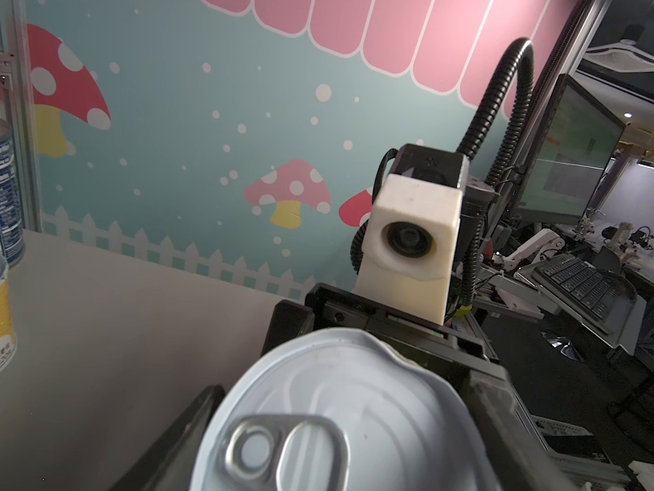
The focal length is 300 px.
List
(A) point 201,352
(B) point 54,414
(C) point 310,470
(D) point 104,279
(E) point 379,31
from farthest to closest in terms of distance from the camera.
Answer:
(E) point 379,31 → (D) point 104,279 → (A) point 201,352 → (B) point 54,414 → (C) point 310,470

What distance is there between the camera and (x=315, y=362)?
3.78 inches

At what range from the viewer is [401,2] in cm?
53.5

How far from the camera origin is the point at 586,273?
66.2 cm

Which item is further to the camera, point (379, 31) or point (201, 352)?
point (379, 31)

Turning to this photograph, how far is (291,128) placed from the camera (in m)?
0.634

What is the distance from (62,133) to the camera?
2.161 ft

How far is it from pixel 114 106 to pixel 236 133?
24.8cm

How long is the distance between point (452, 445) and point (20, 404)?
256mm

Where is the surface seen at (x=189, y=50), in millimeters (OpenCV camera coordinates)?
(-263, -353, 582)

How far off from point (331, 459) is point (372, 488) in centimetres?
1.2

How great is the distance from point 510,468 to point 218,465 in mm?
65

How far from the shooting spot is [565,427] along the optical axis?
1.161 m

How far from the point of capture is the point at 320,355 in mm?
97

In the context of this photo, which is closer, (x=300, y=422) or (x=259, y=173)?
(x=300, y=422)

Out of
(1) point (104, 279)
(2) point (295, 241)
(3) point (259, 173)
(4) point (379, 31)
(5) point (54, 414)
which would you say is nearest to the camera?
(5) point (54, 414)

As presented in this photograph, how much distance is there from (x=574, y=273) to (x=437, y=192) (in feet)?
2.329

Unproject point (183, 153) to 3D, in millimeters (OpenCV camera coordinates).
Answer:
(-309, -189, 665)

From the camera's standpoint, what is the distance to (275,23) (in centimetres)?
55.7

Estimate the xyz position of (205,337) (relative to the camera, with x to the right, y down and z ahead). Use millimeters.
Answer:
(-107, 76, 278)

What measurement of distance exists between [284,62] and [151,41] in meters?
0.253

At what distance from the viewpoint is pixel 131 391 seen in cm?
22.3

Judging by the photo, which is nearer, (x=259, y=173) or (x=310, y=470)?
(x=310, y=470)
